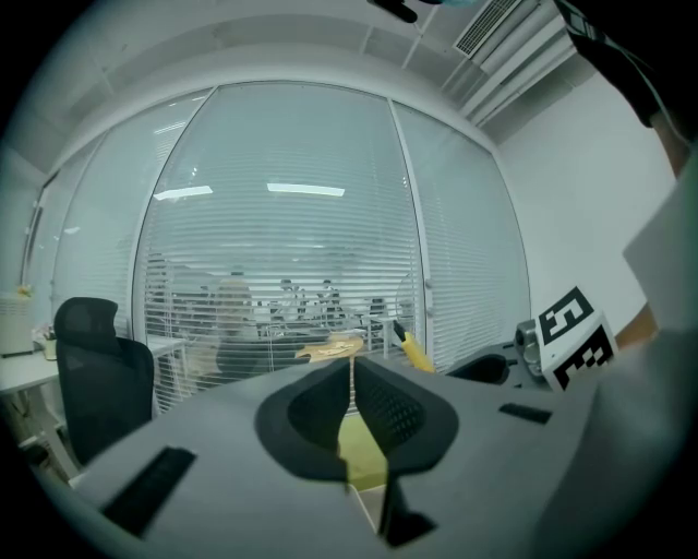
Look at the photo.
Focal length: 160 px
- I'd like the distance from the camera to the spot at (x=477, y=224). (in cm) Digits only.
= 72.1
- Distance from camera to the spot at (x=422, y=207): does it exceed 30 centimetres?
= Yes
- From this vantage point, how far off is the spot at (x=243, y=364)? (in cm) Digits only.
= 40.8
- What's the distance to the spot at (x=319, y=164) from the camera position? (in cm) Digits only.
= 53.1
